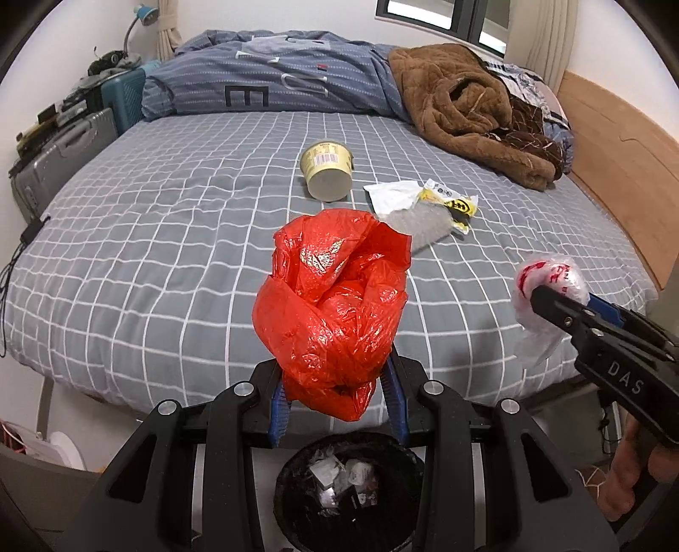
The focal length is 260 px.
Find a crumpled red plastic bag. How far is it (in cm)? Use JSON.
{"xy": [331, 314], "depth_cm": 8.5}
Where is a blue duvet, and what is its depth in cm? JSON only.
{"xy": [272, 81], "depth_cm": 66.0}
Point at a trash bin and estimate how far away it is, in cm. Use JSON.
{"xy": [293, 501], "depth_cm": 35.5}
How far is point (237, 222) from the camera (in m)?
0.329
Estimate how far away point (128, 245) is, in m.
0.277
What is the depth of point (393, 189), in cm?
38.9
